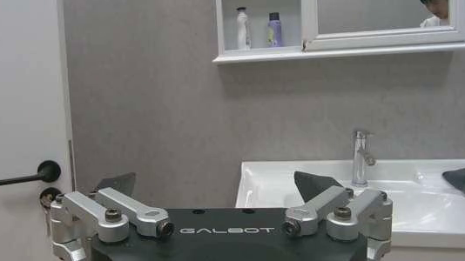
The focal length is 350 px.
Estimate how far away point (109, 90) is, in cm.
29.4
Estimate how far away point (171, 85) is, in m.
0.284
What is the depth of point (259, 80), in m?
0.273
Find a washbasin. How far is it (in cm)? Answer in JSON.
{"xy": [439, 221], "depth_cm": 12.4}
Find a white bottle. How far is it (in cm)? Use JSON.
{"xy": [244, 38], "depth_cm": 26.7}
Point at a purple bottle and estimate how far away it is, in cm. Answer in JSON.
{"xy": [275, 26], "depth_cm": 26.0}
